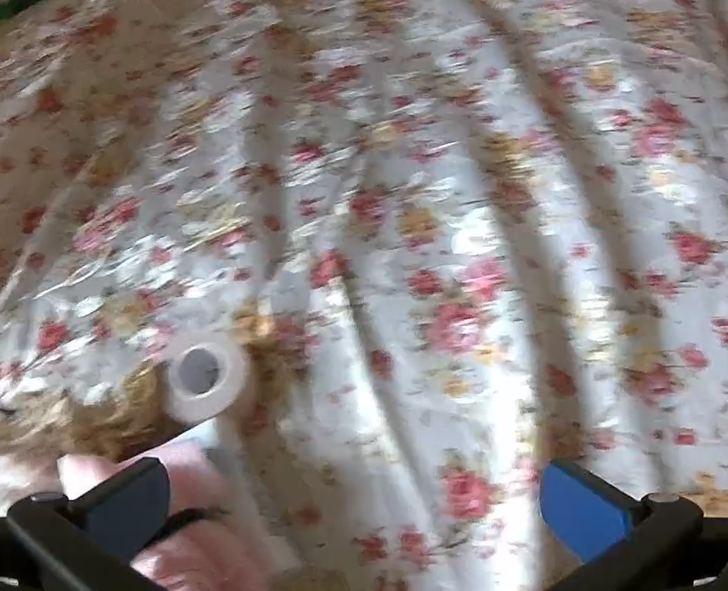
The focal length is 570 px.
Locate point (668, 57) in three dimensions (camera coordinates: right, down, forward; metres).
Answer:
(0.224, -0.178, 0.358)

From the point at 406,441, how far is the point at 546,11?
0.37 metres

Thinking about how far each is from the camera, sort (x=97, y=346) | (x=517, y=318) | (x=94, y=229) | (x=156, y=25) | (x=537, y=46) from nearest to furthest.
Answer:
(x=517, y=318) → (x=97, y=346) → (x=94, y=229) → (x=537, y=46) → (x=156, y=25)

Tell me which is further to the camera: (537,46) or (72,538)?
(537,46)

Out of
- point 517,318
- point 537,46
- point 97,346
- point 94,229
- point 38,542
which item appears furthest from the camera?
point 537,46

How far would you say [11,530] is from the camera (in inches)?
2.86

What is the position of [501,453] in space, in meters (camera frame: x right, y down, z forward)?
(0.059, 0.067, 0.237)

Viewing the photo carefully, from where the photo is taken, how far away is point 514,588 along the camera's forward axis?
19.2 cm

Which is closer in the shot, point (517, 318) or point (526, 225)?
point (517, 318)

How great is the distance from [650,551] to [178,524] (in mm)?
170

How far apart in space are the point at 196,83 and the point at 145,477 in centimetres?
43.5

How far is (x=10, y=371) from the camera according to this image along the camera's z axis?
12.24 inches

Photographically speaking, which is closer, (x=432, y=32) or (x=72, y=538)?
(x=72, y=538)

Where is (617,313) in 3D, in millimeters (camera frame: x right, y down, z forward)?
(122, 8, 260)

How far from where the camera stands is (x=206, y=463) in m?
0.21

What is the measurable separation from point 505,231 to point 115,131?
32.1cm

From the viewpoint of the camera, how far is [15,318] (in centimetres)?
33.3

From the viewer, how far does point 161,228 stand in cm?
36.0

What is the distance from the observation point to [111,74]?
0.46m

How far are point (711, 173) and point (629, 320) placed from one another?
4.99 inches

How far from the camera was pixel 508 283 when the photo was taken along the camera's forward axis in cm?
27.7

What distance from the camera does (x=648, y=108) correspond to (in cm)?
33.7

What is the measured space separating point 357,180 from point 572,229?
0.442 ft
